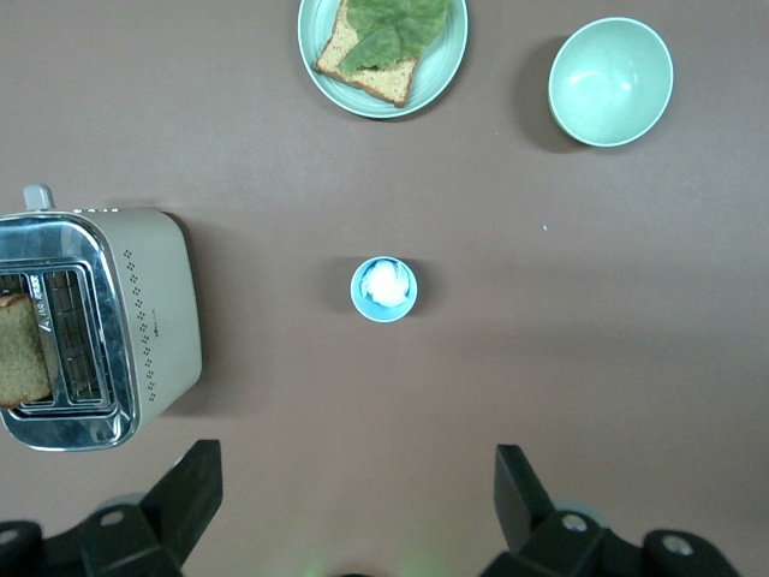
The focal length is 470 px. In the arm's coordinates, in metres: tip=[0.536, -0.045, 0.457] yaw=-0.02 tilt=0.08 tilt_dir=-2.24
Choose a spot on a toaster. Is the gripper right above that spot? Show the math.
Toaster: at (105, 275)
Going straight down, the gripper lands at: (396, 292)
Gap right in the image ~ -0.281 m
Gap up in the image ~ 0.041 m
Image right, in the arm's axes = (cos(yaw), sin(yaw)) = (cos(-0.02), sin(-0.02)) = (1.000, -0.020)
Image up, in the arm's axes = (-sin(yaw), cos(yaw)) = (0.020, 1.000)
Move = gap right * image right + gap up * image up = -0.281 * (1.000, -0.020) + 0.041 * (0.020, 1.000) = (-0.280, 0.047) m
New position = tip + move = (0.536, -0.045) + (-0.280, 0.047) = (0.256, 0.002) m
Length of the move = sqrt((-0.280)**2 + 0.047**2) = 0.284 m
Lined up (within 0.02 m)? 0.284 >= 0.02, so no
